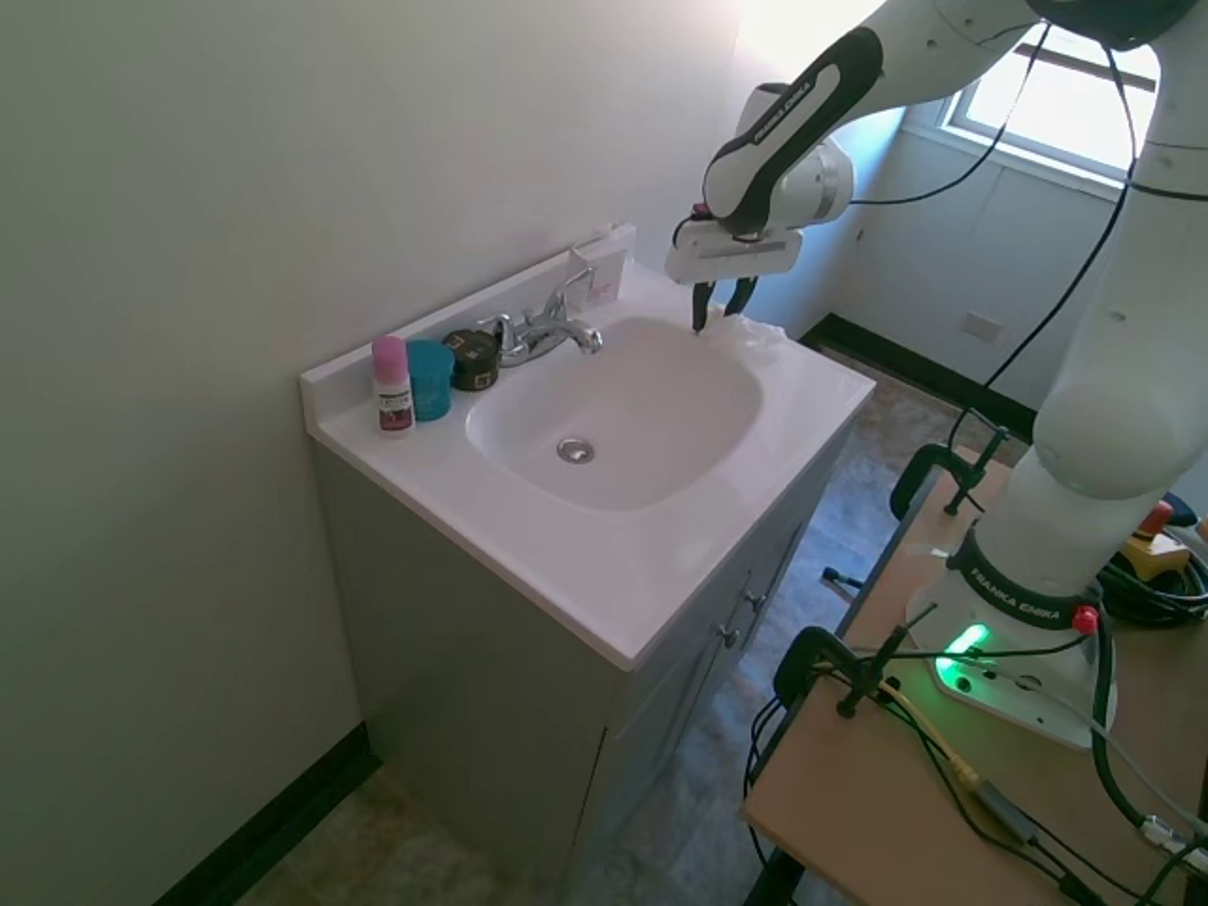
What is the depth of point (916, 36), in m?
0.634
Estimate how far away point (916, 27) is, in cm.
63.1
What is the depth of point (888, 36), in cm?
64.7
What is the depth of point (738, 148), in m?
0.785
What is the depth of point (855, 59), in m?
0.658
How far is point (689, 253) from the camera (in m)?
0.966
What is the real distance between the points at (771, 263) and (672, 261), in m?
0.154
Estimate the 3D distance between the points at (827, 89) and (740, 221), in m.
0.161
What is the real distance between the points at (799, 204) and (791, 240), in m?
0.205
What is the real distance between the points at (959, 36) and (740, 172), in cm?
23.2
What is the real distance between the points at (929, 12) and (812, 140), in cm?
13.8
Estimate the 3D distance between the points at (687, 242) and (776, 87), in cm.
20.3
